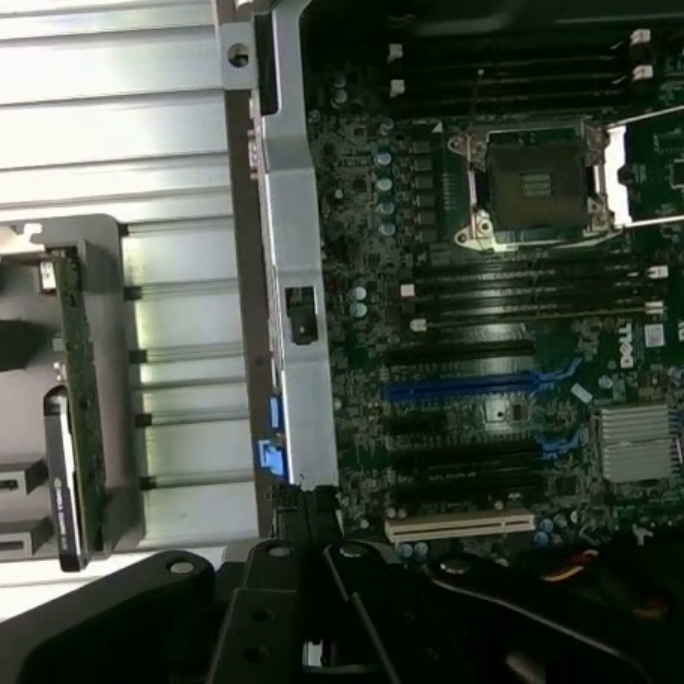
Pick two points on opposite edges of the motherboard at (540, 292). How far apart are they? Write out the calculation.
True span ≈ 30.1 cm
Edges: (528, 40), (554, 546)
Span in pixels = sqrt((554 - 528)^2 + (546 - 40)^2) = 507 px
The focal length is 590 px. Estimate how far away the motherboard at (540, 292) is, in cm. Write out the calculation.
Distance = focal length * true span / span in pixels = 590 * 30.1 / 507 = 35.0 cm
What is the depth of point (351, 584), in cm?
9.6
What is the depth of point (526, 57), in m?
0.35
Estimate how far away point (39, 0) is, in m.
0.37
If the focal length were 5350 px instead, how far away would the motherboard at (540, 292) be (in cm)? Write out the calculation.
Distance = focal length * true span / span in pixels = 5350 * 30.1 / 507 = 317.6 cm
